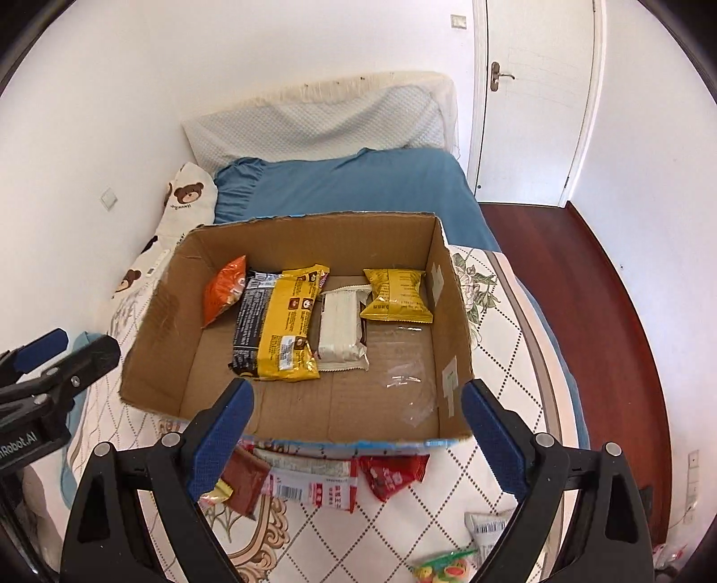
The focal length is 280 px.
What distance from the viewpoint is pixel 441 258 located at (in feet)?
0.976

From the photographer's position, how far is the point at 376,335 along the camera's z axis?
341 mm

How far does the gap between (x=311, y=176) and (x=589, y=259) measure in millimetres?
1853

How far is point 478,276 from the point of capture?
1.266 feet

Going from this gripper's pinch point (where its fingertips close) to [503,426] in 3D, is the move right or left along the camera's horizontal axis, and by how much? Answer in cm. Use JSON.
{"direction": "right", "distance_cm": 4.6}

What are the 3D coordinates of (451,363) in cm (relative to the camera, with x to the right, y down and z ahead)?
(9.0, 5.6, 25.0)

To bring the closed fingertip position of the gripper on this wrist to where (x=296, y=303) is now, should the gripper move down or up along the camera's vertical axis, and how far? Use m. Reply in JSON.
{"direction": "up", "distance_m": 0.038}

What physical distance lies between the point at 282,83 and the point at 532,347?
5.278ft

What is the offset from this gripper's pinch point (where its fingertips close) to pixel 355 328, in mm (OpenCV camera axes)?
(-4, -10, 189)

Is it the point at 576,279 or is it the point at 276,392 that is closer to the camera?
the point at 276,392

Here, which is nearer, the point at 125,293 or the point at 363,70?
the point at 125,293

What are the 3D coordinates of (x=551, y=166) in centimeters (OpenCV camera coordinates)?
(138.7, -99.5, 142.9)

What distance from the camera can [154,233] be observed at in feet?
3.692

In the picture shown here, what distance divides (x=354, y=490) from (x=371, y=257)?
28.9cm

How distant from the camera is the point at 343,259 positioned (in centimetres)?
37.8

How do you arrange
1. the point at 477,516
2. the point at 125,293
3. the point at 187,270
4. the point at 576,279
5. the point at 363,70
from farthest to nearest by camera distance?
1. the point at 576,279
2. the point at 363,70
3. the point at 125,293
4. the point at 187,270
5. the point at 477,516

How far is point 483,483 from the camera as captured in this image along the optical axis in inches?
8.89

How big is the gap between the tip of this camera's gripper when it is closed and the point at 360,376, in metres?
0.189

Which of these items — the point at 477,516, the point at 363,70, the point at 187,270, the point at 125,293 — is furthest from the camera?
the point at 363,70

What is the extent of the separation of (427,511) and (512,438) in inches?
9.05

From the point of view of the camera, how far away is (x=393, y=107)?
1.178 meters

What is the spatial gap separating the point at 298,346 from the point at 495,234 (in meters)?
1.658

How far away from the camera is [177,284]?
0.315 m

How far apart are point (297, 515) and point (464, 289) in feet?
1.195

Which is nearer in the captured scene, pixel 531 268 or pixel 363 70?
pixel 363 70

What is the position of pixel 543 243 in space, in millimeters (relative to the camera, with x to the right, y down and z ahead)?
(1231, -410, 1499)

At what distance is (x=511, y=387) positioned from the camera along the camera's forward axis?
27.8 centimetres
